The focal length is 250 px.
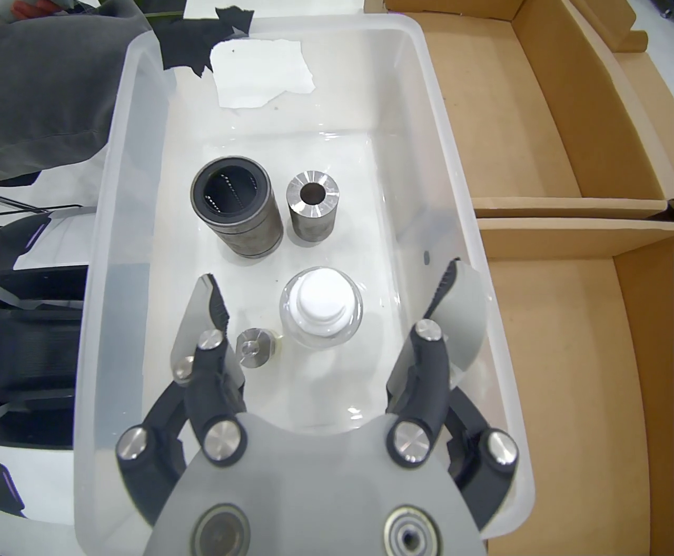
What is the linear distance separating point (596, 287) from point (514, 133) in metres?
0.177

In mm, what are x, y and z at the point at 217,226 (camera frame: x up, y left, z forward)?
(26, 67, 154)

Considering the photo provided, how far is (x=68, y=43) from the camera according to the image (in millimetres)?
250

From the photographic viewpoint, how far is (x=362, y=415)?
19.4 centimetres

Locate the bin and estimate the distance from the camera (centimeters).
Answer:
[452,174], 13.5 centimeters

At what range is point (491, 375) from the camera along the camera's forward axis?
11.2cm

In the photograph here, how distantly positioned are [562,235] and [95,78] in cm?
49.6

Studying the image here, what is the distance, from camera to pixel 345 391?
198mm

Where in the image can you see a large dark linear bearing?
(238, 207)

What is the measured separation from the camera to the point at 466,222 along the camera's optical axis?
0.127 meters

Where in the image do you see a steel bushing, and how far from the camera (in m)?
(313, 207), 0.178 m

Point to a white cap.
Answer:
[321,307]

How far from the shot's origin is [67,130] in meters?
0.312

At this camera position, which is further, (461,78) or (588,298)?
(461,78)

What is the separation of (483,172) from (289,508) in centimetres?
29.3

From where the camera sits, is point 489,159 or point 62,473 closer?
point 489,159

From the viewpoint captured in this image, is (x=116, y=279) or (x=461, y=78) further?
(x=461, y=78)

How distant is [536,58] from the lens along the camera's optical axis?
0.901ft

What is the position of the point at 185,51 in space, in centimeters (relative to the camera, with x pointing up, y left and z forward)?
(15.2, 9.8, 16.5)

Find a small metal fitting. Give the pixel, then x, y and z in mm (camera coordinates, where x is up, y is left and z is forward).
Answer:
(251, 348), at (-50, 47, 156)

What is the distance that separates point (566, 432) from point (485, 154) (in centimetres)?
26.3

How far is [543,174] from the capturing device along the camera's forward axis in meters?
0.245

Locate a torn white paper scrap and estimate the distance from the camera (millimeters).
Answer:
(260, 73), 187 millimeters
